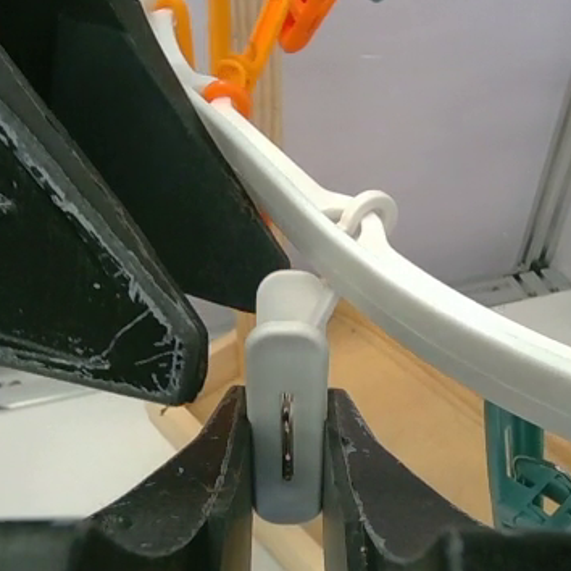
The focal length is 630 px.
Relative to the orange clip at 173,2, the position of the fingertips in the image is lower.
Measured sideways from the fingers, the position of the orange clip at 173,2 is 2.9cm to the left.
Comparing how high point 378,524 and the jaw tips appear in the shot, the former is lower.
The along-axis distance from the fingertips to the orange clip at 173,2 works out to 7.7cm.
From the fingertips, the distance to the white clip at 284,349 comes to 4.5cm.
